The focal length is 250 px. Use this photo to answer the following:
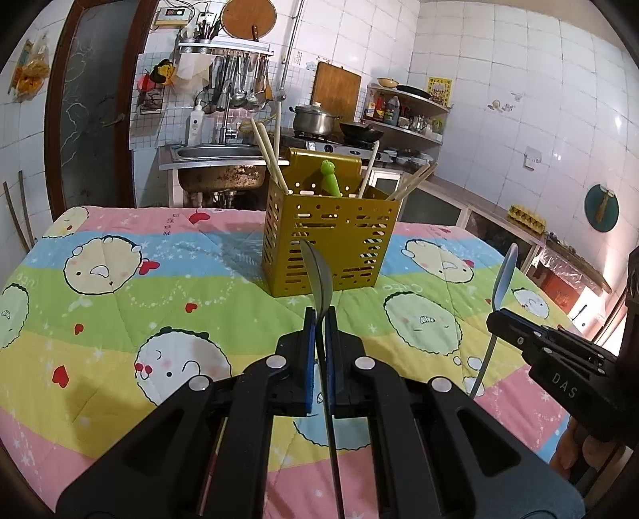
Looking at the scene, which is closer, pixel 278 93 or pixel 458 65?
pixel 278 93

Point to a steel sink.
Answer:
(216, 160)

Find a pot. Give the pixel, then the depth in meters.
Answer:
(315, 119), 1.253 meters

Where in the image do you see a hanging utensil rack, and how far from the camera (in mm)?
(231, 79), 1105 mm

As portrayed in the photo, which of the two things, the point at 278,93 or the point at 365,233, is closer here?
the point at 365,233

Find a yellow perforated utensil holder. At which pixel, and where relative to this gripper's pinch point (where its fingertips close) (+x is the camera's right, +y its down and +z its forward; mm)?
(332, 244), offset (15, -47, 155)

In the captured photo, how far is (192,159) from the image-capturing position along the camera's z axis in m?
0.859

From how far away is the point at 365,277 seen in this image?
0.337m

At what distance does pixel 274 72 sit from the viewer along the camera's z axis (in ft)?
4.138

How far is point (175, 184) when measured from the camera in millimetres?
867

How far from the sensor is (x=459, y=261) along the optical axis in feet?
1.488

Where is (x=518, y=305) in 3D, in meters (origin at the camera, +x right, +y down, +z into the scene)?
(0.374, 0.096, 0.344)

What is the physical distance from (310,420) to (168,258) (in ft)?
0.906

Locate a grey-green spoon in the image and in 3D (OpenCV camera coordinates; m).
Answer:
[320, 276], at (0.001, 0.011, 0.120)

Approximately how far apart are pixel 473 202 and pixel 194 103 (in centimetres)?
182.8

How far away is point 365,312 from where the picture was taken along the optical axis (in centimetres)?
29.4

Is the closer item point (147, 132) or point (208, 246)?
point (208, 246)

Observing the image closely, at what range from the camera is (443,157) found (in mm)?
1867

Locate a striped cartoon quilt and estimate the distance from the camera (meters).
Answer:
(120,288), 0.230 meters

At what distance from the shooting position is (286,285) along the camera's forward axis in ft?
0.957

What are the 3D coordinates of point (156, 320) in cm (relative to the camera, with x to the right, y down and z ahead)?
(-17.3, 7.0, 21.4)

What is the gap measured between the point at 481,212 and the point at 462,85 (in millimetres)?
1280

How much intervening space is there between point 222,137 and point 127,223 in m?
1.174
